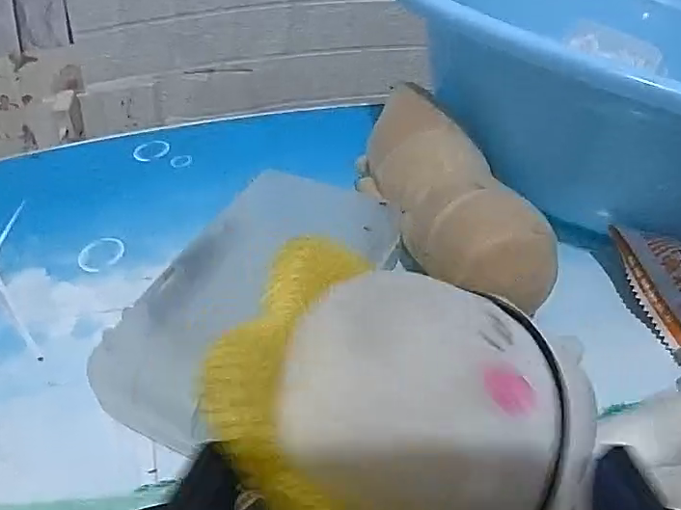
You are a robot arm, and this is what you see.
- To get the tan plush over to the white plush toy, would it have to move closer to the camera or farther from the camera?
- closer
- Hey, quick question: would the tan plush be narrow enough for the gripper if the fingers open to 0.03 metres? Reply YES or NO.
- NO
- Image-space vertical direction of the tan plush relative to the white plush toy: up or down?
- up
